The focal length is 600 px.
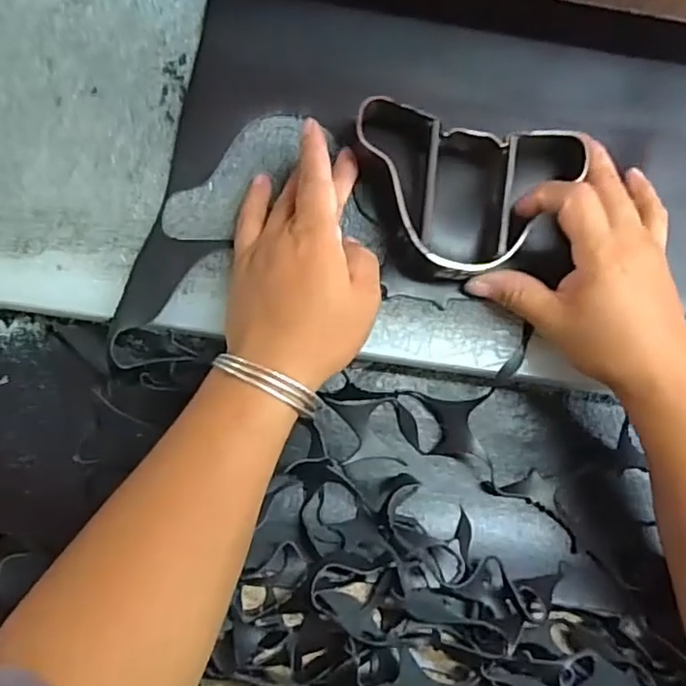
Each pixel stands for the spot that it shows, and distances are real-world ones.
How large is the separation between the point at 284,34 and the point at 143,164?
126mm

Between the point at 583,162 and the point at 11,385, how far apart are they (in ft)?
1.26

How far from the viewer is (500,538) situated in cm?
39.1

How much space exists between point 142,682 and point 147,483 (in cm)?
8.7

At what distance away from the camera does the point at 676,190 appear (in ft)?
1.31

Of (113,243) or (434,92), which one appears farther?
(434,92)

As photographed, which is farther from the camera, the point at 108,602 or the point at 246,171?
the point at 246,171

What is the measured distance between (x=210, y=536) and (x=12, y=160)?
0.26 m

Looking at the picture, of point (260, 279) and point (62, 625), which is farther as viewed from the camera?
point (260, 279)

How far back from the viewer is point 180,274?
0.37 m

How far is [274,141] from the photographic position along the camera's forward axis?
38.4cm

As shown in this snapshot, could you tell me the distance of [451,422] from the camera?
40.1cm

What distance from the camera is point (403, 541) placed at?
1.233ft

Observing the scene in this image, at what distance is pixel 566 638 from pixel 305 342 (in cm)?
25.2

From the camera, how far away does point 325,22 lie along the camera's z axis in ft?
1.31

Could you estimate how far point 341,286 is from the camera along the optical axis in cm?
31.7

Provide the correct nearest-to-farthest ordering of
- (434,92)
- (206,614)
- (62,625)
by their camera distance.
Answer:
(62,625)
(206,614)
(434,92)

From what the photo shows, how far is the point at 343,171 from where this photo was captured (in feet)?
1.21

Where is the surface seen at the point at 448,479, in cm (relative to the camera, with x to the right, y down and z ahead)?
(7.0, 9.1, 39.9)

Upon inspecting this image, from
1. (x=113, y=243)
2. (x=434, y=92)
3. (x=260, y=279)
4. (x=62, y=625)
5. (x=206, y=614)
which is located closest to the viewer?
(x=62, y=625)

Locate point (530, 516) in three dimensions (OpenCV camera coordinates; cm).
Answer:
(12.5, 11.6, 40.0)

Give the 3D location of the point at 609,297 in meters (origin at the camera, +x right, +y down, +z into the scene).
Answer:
(0.146, -0.025, 0.327)

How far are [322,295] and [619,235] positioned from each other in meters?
0.17
